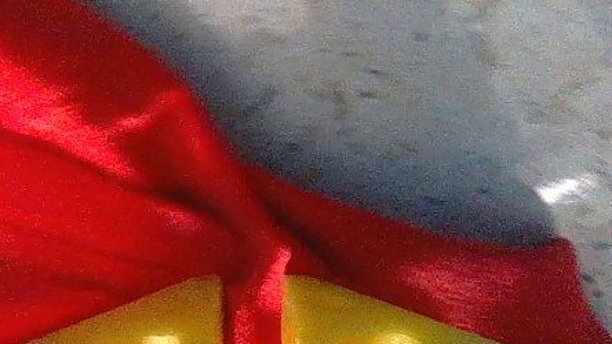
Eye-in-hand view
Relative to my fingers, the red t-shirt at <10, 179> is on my left.
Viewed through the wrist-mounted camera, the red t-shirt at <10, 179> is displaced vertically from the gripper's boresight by 21mm up.
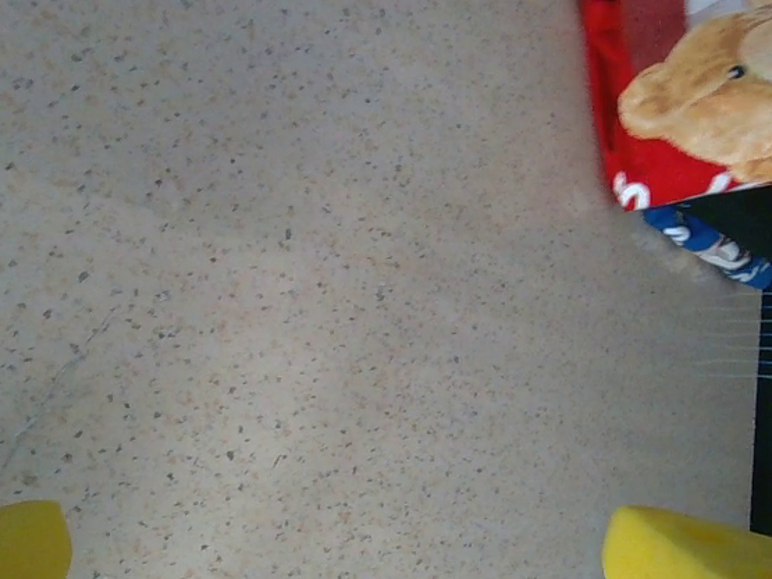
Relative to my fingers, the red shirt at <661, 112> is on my right.
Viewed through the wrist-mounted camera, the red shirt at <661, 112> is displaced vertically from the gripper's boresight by 40mm up.
